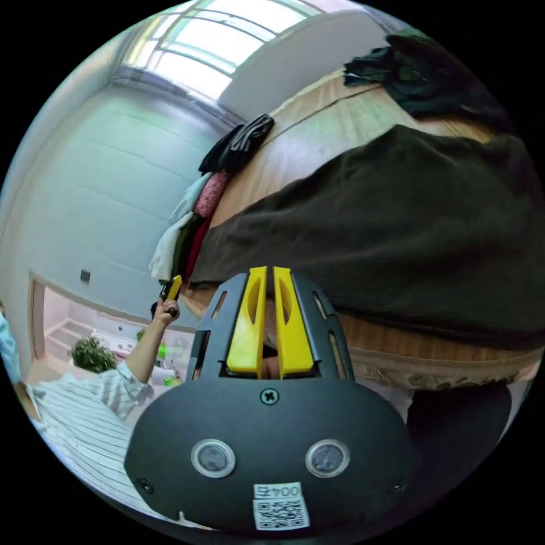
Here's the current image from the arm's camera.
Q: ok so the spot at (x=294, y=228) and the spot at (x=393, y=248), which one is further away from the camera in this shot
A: spot at (x=294, y=228)
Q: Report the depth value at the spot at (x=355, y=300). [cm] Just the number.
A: 18.8
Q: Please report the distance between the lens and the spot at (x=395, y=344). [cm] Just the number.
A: 15.5
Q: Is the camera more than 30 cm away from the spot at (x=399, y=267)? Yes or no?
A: No
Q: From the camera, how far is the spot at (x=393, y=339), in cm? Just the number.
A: 15.8
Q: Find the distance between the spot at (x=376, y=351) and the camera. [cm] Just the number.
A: 16.9
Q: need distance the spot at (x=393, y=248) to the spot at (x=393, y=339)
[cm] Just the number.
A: 11.5
